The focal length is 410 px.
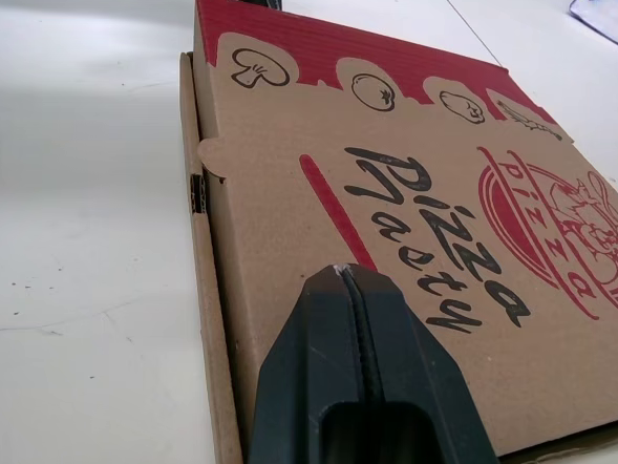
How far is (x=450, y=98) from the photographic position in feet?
0.626

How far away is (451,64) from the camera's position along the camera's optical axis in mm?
213

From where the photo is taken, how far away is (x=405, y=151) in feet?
0.502

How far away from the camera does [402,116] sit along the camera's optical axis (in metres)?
0.167

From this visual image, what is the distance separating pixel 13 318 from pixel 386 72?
0.169m

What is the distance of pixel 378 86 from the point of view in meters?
0.175

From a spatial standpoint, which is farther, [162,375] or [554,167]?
[554,167]

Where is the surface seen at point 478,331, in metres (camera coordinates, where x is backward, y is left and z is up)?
(-0.112, -0.047, -0.027)

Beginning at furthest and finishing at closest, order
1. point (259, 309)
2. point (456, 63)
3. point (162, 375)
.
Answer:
point (456, 63) > point (162, 375) > point (259, 309)

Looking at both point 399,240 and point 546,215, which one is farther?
point 546,215

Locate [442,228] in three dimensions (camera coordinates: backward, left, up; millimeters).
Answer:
(-134, -43, 1)

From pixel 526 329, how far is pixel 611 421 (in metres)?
0.030

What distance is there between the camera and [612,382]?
0.116m

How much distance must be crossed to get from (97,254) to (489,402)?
0.431 feet

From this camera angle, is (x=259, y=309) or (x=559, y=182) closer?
(x=259, y=309)

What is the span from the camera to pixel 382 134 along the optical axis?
0.509 feet

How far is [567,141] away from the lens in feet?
0.666

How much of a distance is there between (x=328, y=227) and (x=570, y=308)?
0.272 ft

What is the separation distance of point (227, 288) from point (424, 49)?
0.174m

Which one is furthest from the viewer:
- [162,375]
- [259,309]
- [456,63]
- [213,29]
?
[456,63]

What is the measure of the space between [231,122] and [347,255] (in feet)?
0.185

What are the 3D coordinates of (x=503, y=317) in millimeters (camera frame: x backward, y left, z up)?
(-118, -56, -25)

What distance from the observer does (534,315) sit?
0.403 feet
